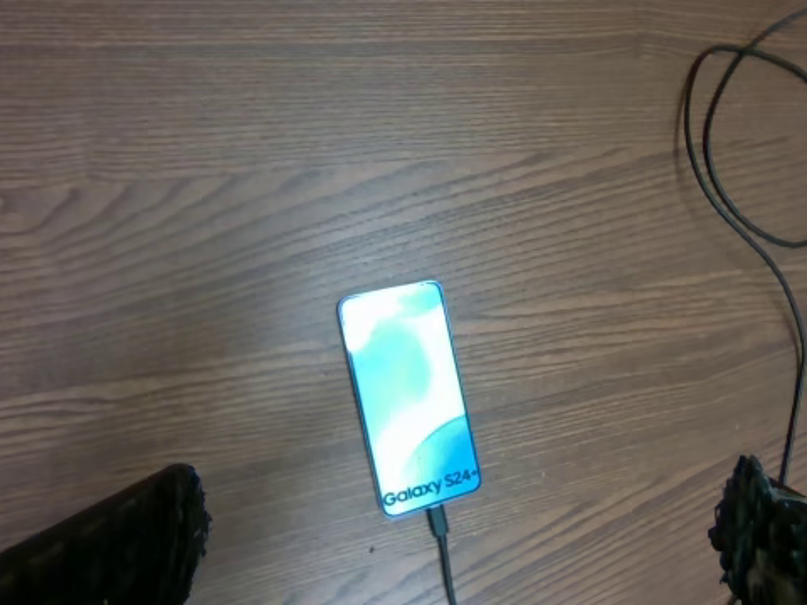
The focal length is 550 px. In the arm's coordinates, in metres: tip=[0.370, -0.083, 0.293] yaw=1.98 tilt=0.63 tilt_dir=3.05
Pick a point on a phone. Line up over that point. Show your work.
Phone: at (394, 318)
Spot straight below the gripper: (324, 386)
Gap right in the image ~ 0.045 m
Gap up in the image ~ 0.049 m
Image right, in the arm's axes = (cos(yaw), sin(yaw)) = (cos(1.98), sin(1.98)) = (-0.398, 0.917)
Image up, in the arm's axes = (-sin(yaw), cos(yaw)) = (-0.917, -0.398)
Move = gap right * image right + gap up * image up = 0.045 * (-0.398, 0.917) + 0.049 * (-0.917, -0.398) = (-0.063, 0.022) m
Target = tip + move = (0.370, -0.083) + (-0.063, 0.022) = (0.307, -0.061) m
Distance to move = sqrt((-0.063)**2 + 0.022**2) = 0.067 m
Already lined up (within 0.02 m)? 0.067 >= 0.02, so no
